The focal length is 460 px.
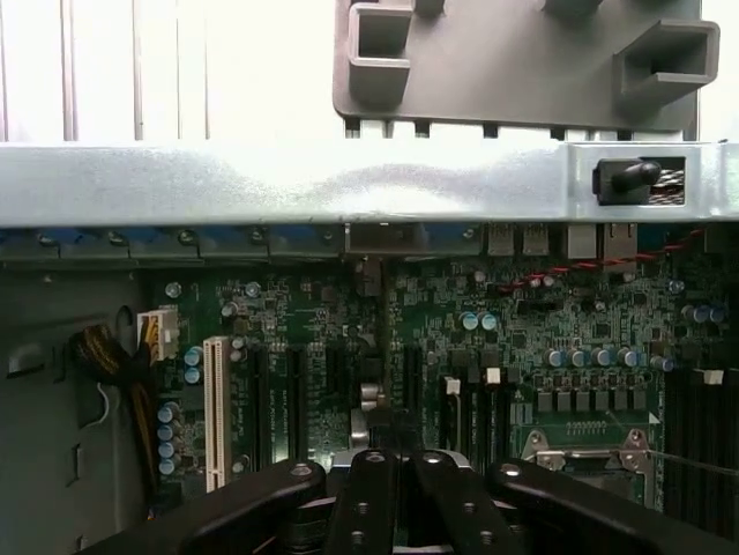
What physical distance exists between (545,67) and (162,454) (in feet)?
0.98

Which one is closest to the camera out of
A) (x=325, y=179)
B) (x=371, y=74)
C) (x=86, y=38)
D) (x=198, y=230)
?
(x=325, y=179)

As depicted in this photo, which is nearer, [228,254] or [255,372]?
[228,254]

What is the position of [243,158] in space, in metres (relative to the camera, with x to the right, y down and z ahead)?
(-0.025, -0.025, 0.090)

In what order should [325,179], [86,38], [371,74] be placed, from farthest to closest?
1. [86,38]
2. [371,74]
3. [325,179]

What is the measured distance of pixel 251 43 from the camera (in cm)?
25.5

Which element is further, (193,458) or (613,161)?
(193,458)

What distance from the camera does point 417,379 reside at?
23.5 cm

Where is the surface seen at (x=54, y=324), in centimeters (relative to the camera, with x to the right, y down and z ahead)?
(-11.9, 1.6, 17.1)

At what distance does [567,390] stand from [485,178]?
19.2cm

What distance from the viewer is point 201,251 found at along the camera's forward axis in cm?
13.2

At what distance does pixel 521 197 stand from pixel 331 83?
198mm

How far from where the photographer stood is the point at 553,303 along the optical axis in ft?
0.76

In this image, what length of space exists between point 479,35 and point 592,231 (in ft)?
0.43

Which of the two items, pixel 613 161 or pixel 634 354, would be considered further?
pixel 634 354

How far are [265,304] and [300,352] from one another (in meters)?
0.03

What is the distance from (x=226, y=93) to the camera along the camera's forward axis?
0.26 m

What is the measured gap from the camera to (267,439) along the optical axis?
0.792 feet

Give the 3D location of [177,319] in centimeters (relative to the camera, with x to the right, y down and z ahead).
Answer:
(-10.0, 1.9, 23.7)

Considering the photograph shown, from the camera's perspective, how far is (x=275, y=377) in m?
0.24

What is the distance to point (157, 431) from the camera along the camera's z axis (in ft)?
0.77

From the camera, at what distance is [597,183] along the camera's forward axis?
9.3 centimetres

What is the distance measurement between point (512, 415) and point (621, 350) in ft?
0.23
